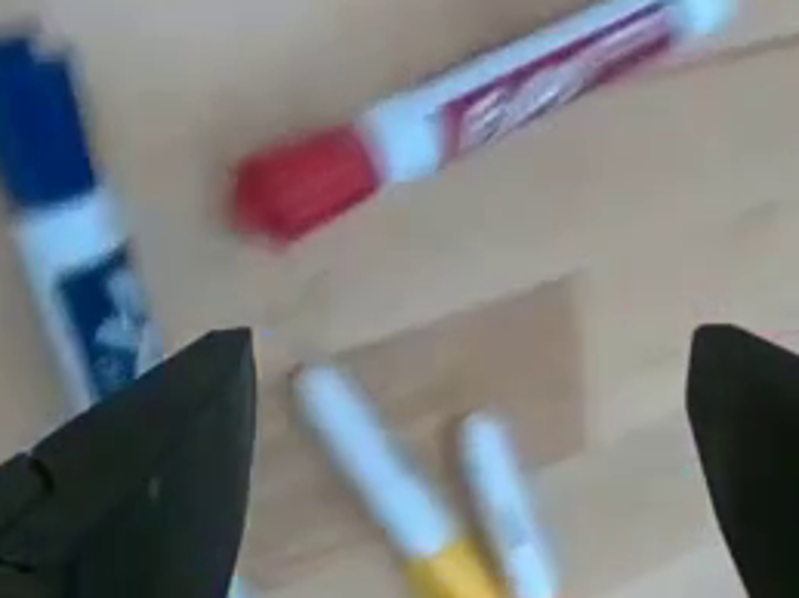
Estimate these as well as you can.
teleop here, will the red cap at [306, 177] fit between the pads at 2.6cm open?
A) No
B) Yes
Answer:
B
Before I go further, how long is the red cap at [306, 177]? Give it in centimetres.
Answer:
2.7cm
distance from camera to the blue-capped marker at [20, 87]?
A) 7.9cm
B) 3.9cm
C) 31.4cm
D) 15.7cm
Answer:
D
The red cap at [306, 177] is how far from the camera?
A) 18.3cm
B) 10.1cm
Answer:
A
